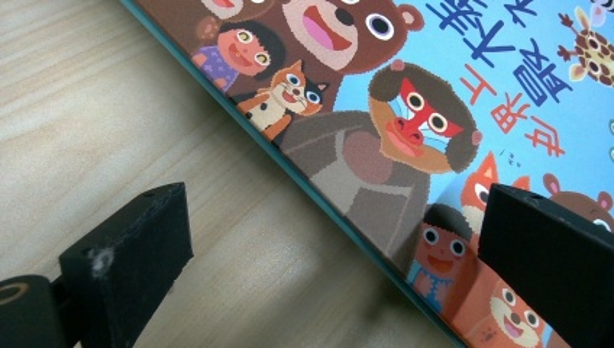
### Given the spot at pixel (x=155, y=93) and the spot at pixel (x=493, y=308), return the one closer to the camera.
spot at pixel (x=493, y=308)

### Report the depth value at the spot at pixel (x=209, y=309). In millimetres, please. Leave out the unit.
106

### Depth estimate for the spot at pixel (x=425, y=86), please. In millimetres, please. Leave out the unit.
107

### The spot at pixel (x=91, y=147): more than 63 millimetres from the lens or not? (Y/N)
Y.

